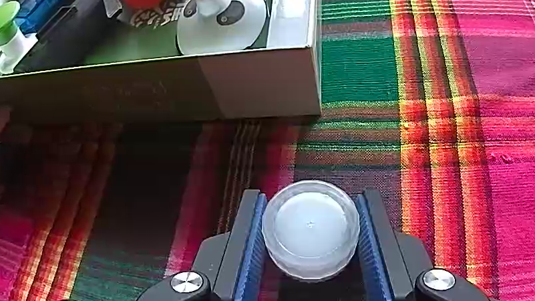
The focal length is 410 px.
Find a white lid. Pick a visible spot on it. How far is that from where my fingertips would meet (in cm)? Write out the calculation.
Where the fingertips would meet: pixel (309, 212), depth ≈ 12.9 cm
White lid: pixel (310, 225), depth ≈ 11.0 cm
Forward = object depth − fingertip depth = 11.0 − 12.9 = -1.9 cm
Right of the fingertips ≈ 0.0 cm
Down from the fingertips ≈ -0.2 cm
Total distance = √(forward² + right² + down²) = √((-1.9)² + 0.0² + (-0.2)²) = 1.9 cm
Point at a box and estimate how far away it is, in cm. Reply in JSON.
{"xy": [133, 77], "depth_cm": 14.2}
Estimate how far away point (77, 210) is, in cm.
14.2
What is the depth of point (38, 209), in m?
0.14
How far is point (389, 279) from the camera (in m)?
0.08
